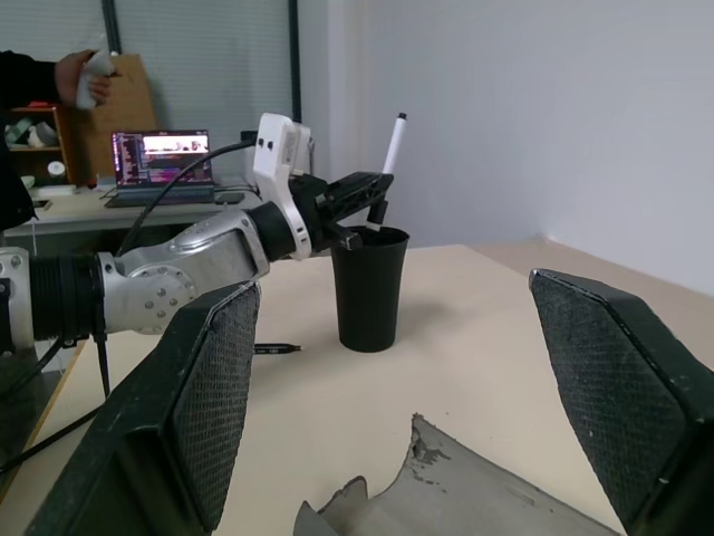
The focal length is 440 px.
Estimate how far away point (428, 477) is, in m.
0.27
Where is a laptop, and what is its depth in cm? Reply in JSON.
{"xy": [137, 173], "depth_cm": 151.0}
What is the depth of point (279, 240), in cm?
35.2
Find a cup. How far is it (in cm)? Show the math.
Pixel: (375, 281)
Edge pixels: (334, 284), (398, 293)
Span in pixels = √((398 − 334)² + (293 − 284)²) = 65 px
Physical span ≈ 6.3 cm
Depth = focal length × physical span / span in pixels = 440 × 6.3 / 65 = 42.6 cm
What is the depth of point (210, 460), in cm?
6.8
